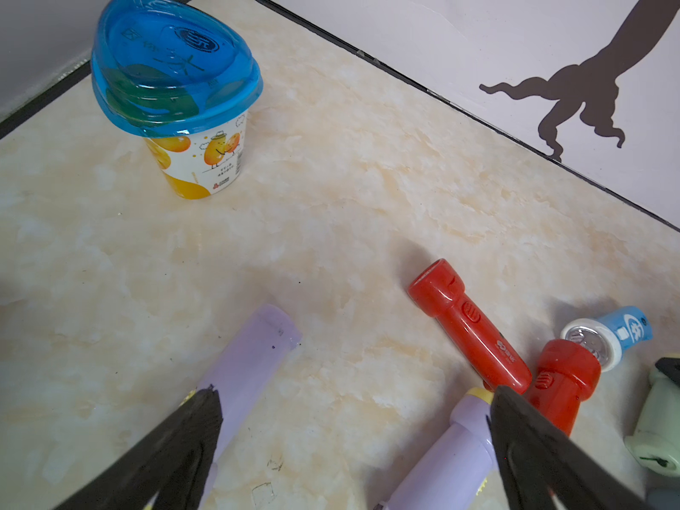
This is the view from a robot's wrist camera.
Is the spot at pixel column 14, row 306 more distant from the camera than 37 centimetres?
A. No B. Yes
A. No
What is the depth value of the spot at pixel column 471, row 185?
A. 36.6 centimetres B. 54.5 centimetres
A. 36.6 centimetres
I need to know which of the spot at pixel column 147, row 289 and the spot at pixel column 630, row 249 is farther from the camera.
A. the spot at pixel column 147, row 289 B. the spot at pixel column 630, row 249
B. the spot at pixel column 630, row 249
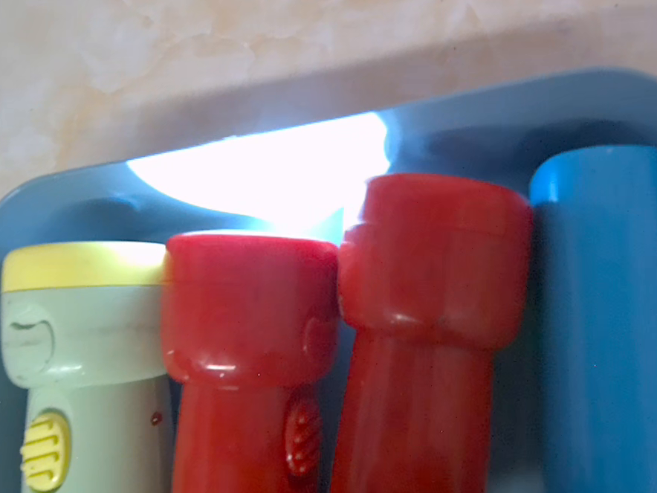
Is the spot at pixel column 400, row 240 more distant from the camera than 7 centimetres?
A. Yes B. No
A. Yes
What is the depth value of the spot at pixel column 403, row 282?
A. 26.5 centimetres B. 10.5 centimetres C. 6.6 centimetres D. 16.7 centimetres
B. 10.5 centimetres
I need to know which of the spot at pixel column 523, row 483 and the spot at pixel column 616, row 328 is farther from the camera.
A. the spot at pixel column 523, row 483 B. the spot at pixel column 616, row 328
A. the spot at pixel column 523, row 483
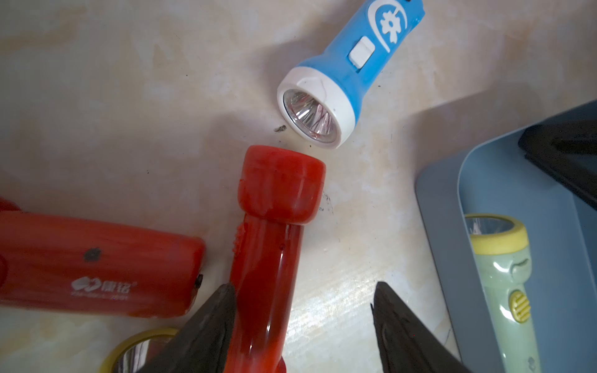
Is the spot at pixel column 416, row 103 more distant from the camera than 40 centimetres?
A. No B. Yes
A. No
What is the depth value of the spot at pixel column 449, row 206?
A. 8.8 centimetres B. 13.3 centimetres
B. 13.3 centimetres
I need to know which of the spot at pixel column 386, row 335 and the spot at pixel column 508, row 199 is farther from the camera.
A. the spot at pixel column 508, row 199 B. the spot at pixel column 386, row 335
A. the spot at pixel column 508, row 199
